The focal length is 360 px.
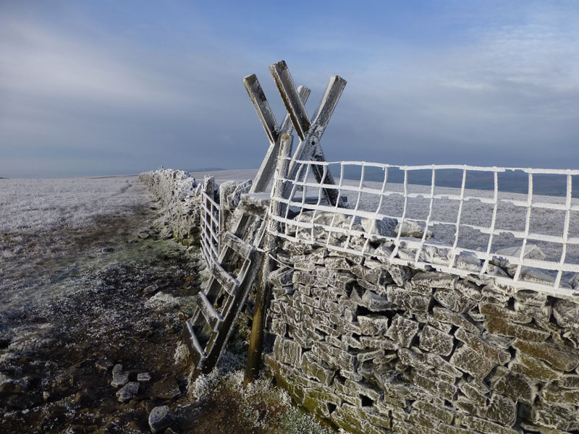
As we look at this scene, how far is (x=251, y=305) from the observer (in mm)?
6801

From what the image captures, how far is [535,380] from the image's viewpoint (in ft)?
11.6

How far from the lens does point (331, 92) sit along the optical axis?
6.20m

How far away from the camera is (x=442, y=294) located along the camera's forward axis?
3.96 meters

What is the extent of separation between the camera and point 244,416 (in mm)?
5223

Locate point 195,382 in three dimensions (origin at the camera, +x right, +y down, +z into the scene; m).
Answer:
(-1.49, 2.64, 5.80)

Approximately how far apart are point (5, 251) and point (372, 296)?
528 inches

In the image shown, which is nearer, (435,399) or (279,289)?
(435,399)

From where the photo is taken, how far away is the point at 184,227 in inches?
547

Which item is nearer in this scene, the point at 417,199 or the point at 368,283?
the point at 368,283

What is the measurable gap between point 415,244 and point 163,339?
5.46 m

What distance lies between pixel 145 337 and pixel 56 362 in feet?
4.97

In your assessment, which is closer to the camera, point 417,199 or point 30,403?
point 30,403

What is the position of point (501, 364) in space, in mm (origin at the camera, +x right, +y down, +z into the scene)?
(2148, 1502, 3688)

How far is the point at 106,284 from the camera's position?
995cm

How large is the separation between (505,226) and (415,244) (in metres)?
6.17

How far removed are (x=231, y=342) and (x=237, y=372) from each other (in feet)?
2.33

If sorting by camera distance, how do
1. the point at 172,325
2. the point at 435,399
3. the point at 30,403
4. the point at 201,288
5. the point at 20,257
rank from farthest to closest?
1. the point at 20,257
2. the point at 201,288
3. the point at 172,325
4. the point at 30,403
5. the point at 435,399

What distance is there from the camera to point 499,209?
38.7 feet

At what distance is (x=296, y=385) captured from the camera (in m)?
5.50

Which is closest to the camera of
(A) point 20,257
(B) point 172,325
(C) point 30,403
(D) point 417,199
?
(C) point 30,403

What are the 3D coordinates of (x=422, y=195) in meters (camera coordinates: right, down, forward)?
(1.52, -0.24, 4.16)

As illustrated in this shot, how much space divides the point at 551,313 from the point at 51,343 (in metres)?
8.13
